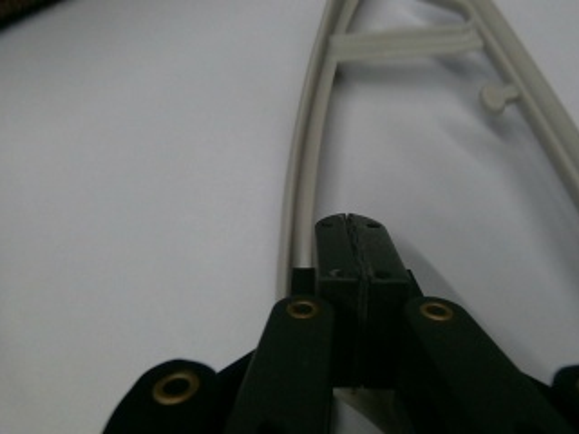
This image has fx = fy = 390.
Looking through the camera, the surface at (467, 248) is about 96 mm away.
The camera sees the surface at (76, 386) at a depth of 119 mm.
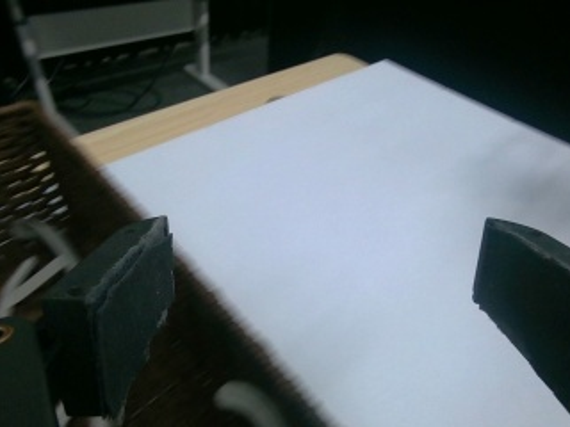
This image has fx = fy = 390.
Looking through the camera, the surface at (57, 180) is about 318 mm away.
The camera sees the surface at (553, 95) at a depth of 921 mm.
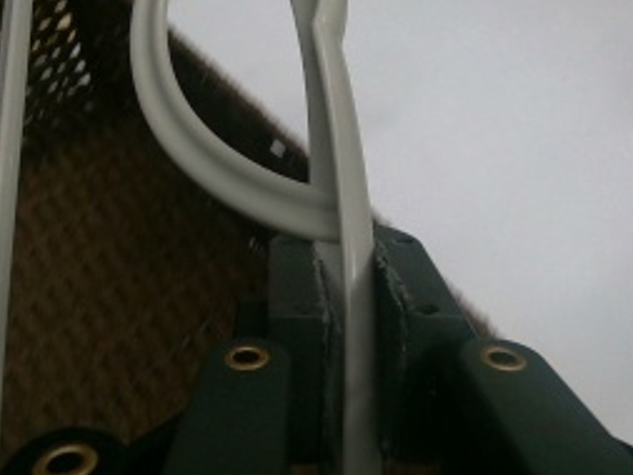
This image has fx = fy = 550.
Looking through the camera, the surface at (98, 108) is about 369 mm away.
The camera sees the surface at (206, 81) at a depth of 253 mm.
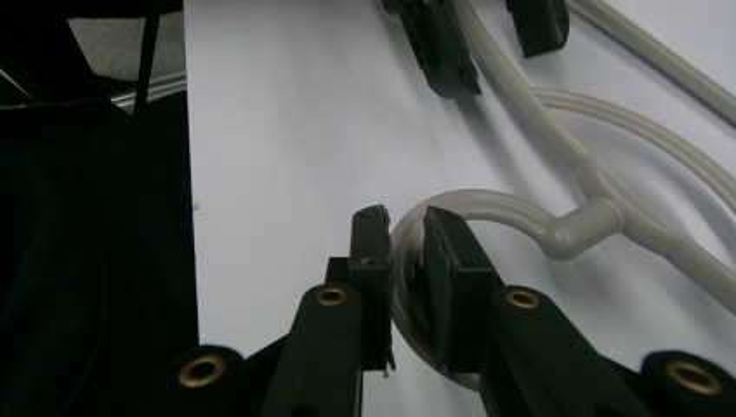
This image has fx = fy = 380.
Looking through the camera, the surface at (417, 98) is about 200 mm away.
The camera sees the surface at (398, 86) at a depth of 205 mm.
